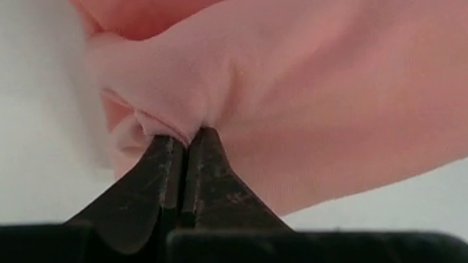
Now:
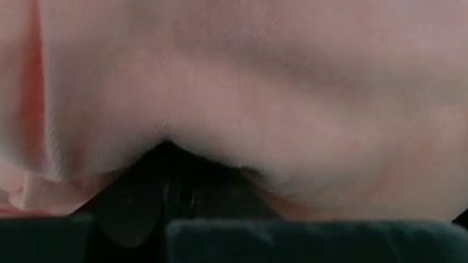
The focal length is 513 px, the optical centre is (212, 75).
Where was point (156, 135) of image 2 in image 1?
moved
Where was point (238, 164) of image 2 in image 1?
moved
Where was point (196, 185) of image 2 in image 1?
on the gripper
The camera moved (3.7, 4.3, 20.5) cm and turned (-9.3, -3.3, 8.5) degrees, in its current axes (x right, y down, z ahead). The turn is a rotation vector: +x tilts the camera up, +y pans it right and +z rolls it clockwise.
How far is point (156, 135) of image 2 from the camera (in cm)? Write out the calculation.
In image 1: it moved, so can't triangulate
Estimated depth ≈ 11.0 cm
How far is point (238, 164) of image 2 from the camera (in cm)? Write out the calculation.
In image 1: it moved, so can't triangulate
Estimated depth ≈ 10.9 cm
